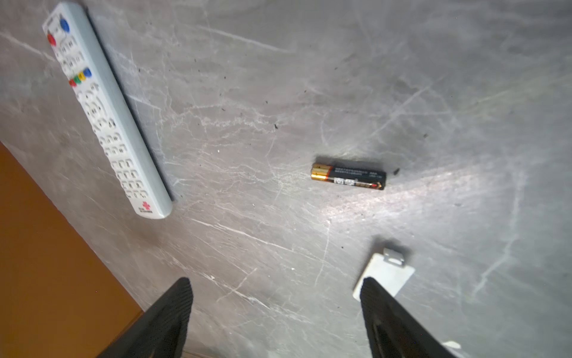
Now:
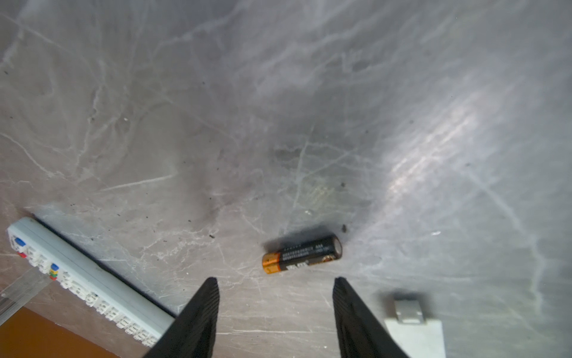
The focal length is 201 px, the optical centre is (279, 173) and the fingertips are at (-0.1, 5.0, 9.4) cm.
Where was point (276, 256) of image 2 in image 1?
[328, 167]
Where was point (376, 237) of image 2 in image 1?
[414, 189]
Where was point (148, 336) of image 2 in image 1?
[140, 188]
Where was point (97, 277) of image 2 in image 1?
[121, 109]
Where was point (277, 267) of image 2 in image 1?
[325, 175]
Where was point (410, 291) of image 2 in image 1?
[402, 244]
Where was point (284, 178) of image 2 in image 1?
[384, 106]
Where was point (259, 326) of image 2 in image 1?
[247, 228]
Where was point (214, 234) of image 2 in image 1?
[280, 125]
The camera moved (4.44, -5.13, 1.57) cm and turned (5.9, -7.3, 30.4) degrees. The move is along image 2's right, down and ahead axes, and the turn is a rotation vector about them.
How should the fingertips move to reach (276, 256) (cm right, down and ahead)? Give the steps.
In image 1: (328, 167)
Lens distortion: small
Without the rotation = (328, 167) rotated by (-5.9, 7.3, -30.4) degrees = (350, 155)
Parallax in y = 155 - 256 = -101 px
Pixels from centre = 155 - 173 = -18 px
Depth = (focal length · move down - pixels from centre · move ahead) / parallax = (201 · (-5.13) - (-18) · 1.57) / (-101) = (-1031.13 - (-28.26)) / (-101) = -1002.87 / (-101) = 9.9 cm
Right of the camera ≈ -0.2 cm
Down from the camera ≈ 3.8 cm
From the fingertips = (right, down, depth) - fingertips = (-0.2, 3.8, 9.9) - (-0.1, 5.0, 9.4) = (-0.1, -1.2, 0.5) cm
Between the fingers? maybe
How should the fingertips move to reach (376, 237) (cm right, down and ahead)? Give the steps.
In image 1: (414, 189)
Lens distortion: small
Without the rotation = (414, 189) rotated by (-5.9, 7.3, -30.4) degrees = (447, 127)
Parallax in y = 127 - 237 = -110 px
Pixels from centre = 127 - 173 = -46 px
Depth = (focal length · move down - pixels from centre · move ahead) / parallax = (201 · (-5.13) - (-46) · 1.57) / (-110) = (-1031.13 - (-72.22)) / (-110) = -958.91 / (-110) = 8.7 cm
Right of the camera ≈ 4.2 cm
Down from the camera ≈ 2.6 cm
From the fingertips = (right, down, depth) - fingertips = (4.2, 2.6, 8.7) - (-0.1, 5.0, 9.4) = (4.3, -2.4, -0.7) cm
Between the fingers? no
